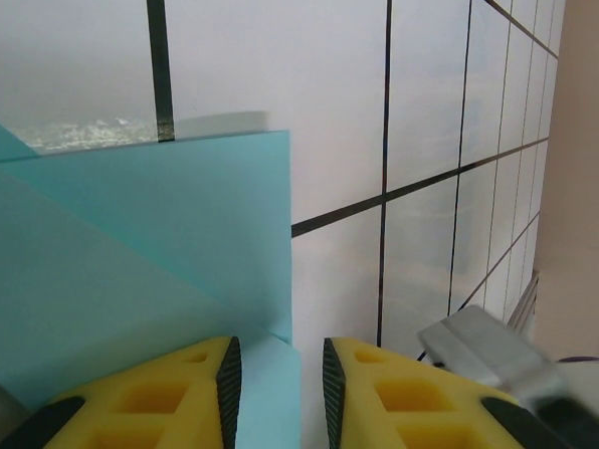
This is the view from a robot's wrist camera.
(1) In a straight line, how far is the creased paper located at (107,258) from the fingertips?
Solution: I estimate 4.6 centimeters.
